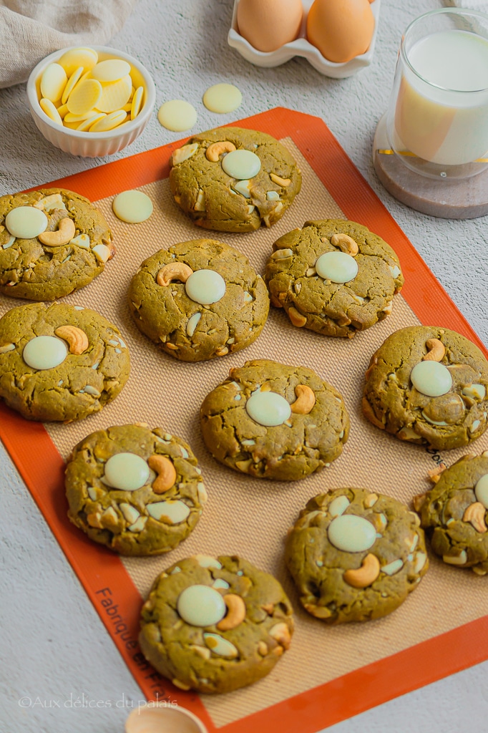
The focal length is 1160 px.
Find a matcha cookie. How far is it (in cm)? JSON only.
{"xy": [215, 623], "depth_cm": 63.6}
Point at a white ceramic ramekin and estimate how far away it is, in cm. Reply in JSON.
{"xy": [91, 139], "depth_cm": 76.0}
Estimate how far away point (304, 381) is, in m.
0.714
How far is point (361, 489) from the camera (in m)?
0.690
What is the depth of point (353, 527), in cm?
66.5
